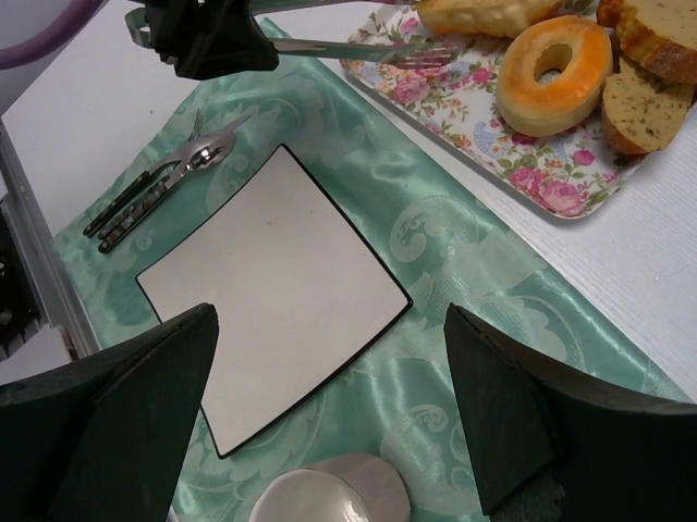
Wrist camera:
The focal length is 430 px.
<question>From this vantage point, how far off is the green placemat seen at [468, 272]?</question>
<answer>Around 0.346 m</answer>
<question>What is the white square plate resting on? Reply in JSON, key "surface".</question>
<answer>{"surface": "shiny green placemat"}</answer>
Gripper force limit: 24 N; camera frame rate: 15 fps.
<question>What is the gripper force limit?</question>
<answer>24 N</answer>
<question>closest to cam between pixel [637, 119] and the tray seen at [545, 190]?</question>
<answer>Pixel [637, 119]</answer>
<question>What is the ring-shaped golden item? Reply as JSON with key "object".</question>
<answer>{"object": "bagel"}</answer>
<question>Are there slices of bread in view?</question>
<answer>Yes, at the top right.</answer>
